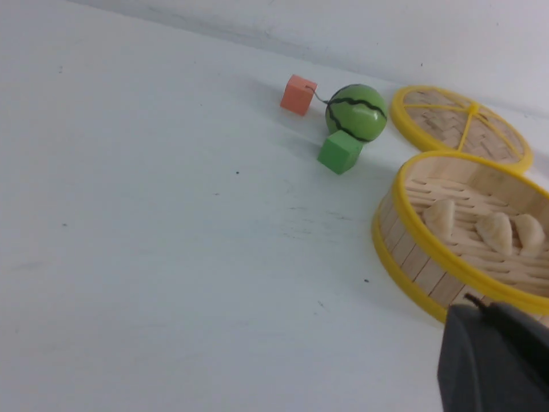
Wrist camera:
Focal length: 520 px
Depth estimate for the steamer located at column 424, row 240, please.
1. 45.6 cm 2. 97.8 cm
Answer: 1
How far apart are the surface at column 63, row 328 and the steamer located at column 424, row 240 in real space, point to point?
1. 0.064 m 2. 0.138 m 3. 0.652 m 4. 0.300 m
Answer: 4
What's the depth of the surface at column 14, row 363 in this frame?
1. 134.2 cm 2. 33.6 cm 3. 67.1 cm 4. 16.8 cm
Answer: 2
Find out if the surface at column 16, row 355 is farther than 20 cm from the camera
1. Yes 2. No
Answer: 1
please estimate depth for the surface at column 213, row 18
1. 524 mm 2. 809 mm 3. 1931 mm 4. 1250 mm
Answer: 2
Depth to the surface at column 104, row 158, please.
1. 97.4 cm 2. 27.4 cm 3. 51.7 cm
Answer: 3
